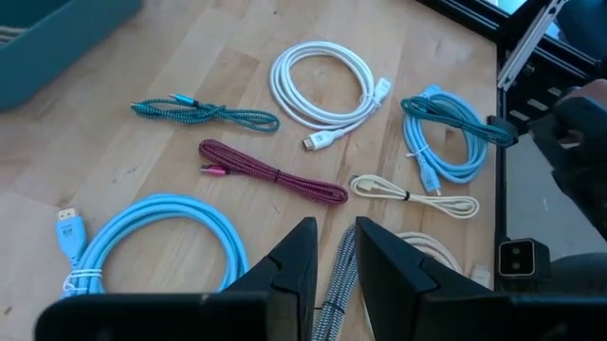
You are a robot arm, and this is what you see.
Estimate the gripper-frame move that brings the fingertips to the light blue coil at (156, 236).
A) left by 0.15 m, up by 0.10 m and forward by 0.15 m B) right by 0.15 m, up by 0.10 m and forward by 0.15 m C) right by 0.15 m, down by 0.10 m and forward by 0.15 m D) left by 0.15 m, down by 0.10 m and forward by 0.15 m
D
